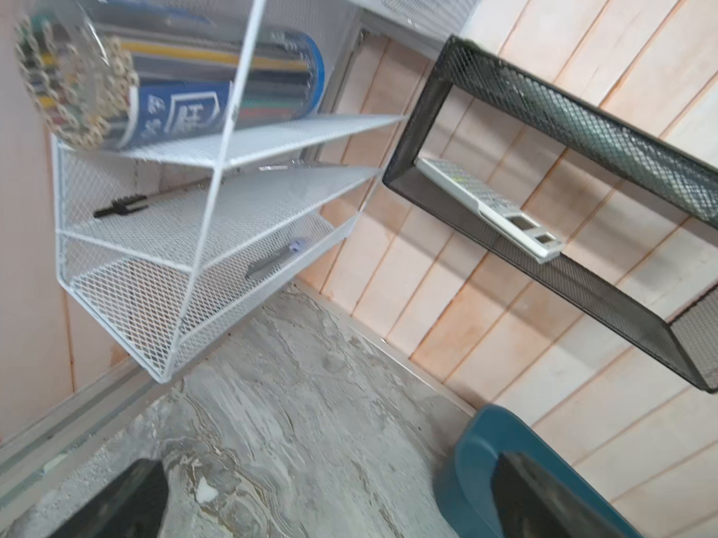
The z-distance from the camera to the surface at (584, 493) is 0.51 m.
The depth of the surface at (135, 237) is 0.24 m.
Taking depth into account, the surface at (478, 207) and the surface at (443, 386) are 0.29 m apart.
Relative to the camera, the surface at (665, 79) sits at a depth of 0.38 m.
From the lens, the surface at (478, 207) is about 0.38 m away.
In camera coordinates, the surface at (443, 386) has a depth of 0.56 m.
Along the camera's viewing axis, the surface at (47, 449) is 0.29 m out.
The estimated distance from the surface at (584, 493) to the surface at (665, 79) is 0.48 m.
